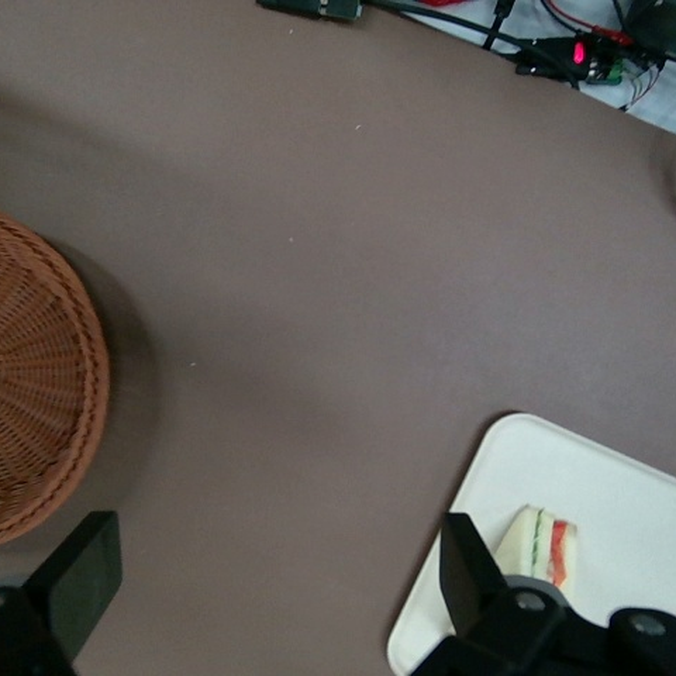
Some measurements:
Question: Scanning the photo from its left edge to its right, does the centre come before or after the sandwich?
Answer: before

Question: If this photo were flipped top-to-bottom, on which side would the sandwich appear, left or right?
Answer: right

